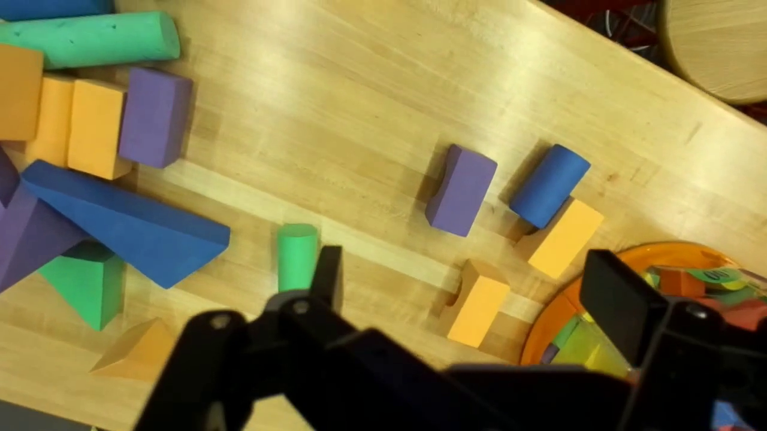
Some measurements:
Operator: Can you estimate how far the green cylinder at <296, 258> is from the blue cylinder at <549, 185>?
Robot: about 0.244 metres
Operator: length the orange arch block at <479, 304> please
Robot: about 0.085 metres
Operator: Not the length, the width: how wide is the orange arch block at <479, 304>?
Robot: about 0.043 metres
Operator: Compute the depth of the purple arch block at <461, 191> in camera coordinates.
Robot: about 0.398 metres
